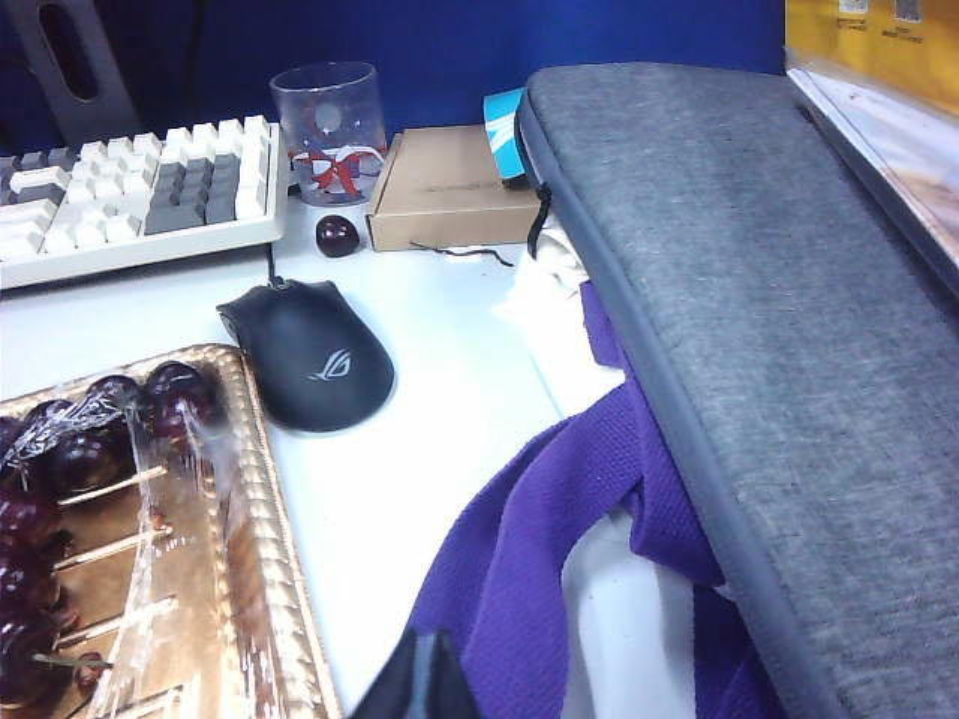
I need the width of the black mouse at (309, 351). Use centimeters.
5.9 cm.
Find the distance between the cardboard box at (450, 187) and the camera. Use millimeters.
466 mm.
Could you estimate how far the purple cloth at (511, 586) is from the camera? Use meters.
0.198 m.
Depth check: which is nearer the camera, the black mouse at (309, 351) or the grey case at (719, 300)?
The grey case.
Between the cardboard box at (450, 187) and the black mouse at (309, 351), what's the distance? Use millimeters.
196 mm.
